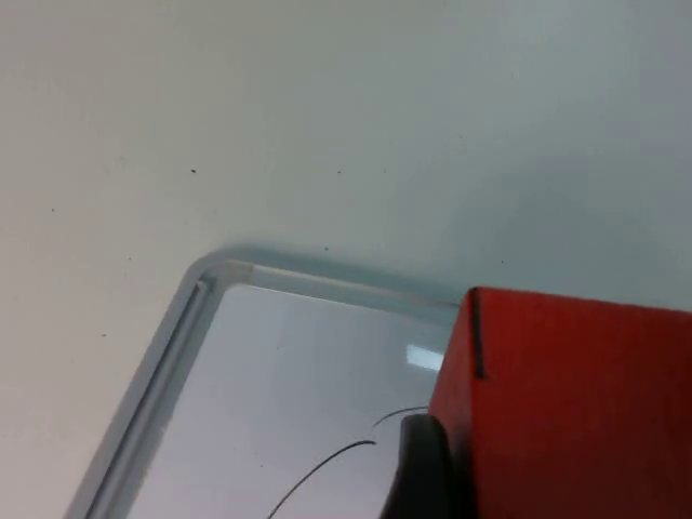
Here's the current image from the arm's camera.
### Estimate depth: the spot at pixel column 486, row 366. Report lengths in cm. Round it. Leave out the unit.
10

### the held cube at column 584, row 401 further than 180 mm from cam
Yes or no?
No

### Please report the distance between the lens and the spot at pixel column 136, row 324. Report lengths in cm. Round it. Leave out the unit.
26

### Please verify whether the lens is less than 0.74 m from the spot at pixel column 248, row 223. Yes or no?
Yes

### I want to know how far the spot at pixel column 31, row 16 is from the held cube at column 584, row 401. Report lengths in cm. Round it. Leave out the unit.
46

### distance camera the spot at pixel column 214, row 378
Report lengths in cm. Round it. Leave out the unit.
24

